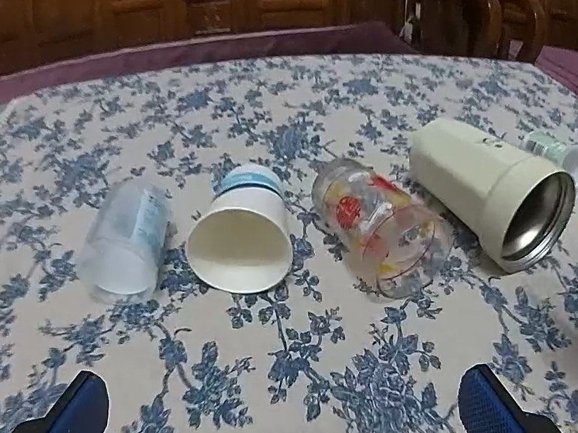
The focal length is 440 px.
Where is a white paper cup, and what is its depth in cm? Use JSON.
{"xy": [236, 249], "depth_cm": 29.1}
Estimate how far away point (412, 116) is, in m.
0.514
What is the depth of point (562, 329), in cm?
27.3
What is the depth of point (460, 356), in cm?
26.3
